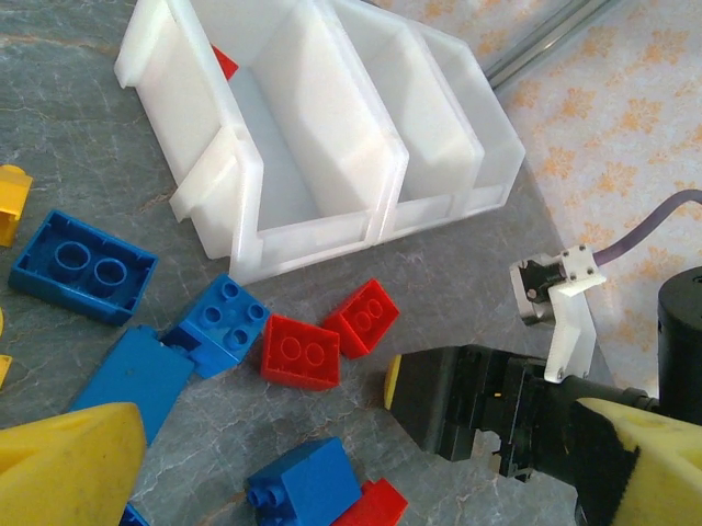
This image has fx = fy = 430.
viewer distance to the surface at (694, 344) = 15.3 centimeters
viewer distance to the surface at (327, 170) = 31.0 centimeters
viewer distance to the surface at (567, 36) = 69.0 centimeters
